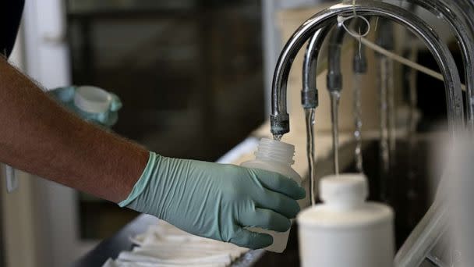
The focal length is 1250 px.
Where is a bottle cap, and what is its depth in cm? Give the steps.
Location: (344, 190)
Endpoints: (320, 190), (367, 189)
Span in pixels = sqrt((367 - 320)**2 + (190 - 189)**2) = 47 px
True span ~ 4.4 cm
Depth = focal length * true span / span in pixels = 1250 * 4.4 / 47 = 117.0 cm
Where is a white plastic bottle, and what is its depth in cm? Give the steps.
Location: (279, 165)
Endpoints: (274, 140), (277, 251)
Span in pixels = sqrt((277 - 274)**2 + (251 - 140)**2) = 111 px
True span ~ 12.4 cm
Depth = focal length * true span / span in pixels = 1250 * 12.4 / 111 = 139.6 cm
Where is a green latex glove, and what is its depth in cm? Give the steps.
Location: (216, 199)
Endpoints: (135, 186), (298, 210)
Span in pixels = sqrt((298 - 135)**2 + (210 - 186)**2) = 165 px
True span ~ 19.4 cm
Depth = focal length * true span / span in pixels = 1250 * 19.4 / 165 = 147.0 cm
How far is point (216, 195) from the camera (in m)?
1.458
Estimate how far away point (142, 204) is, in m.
1.486
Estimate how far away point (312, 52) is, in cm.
145.6
